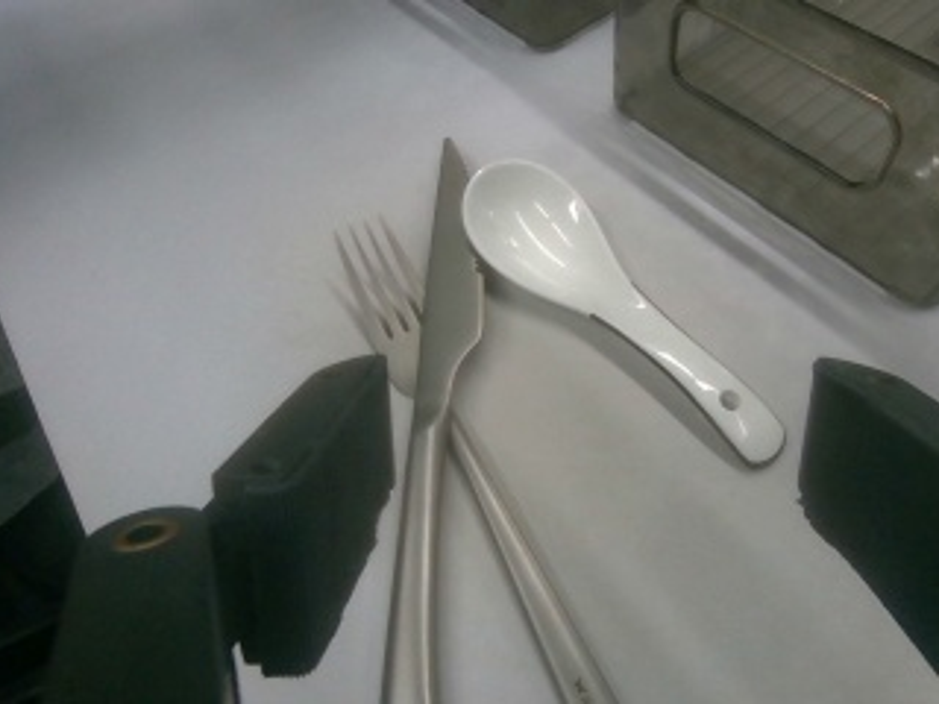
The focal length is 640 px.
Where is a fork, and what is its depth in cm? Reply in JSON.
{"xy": [391, 294], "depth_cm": 22.8}
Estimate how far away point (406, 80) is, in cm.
29.2
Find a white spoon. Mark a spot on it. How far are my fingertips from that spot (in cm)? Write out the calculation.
Where the fingertips would meet: pixel (589, 389), depth ≈ 11.2 cm
White spoon: pixel (532, 230), depth ≈ 22.3 cm
Ahead = object depth - fingertip depth = 22.3 - 11.2 = 11.1 cm
Right of the fingertips ≈ -1.1 cm
Down from the fingertips ≈ -4.9 cm
Straight-line distance = √(ahead² + right² + down²) = √(11.1² + (-1.1)² + (-4.9)²) = 12.2 cm
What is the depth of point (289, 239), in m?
0.246
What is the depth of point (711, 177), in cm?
24.6
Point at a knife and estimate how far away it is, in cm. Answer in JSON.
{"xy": [456, 283], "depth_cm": 21.5}
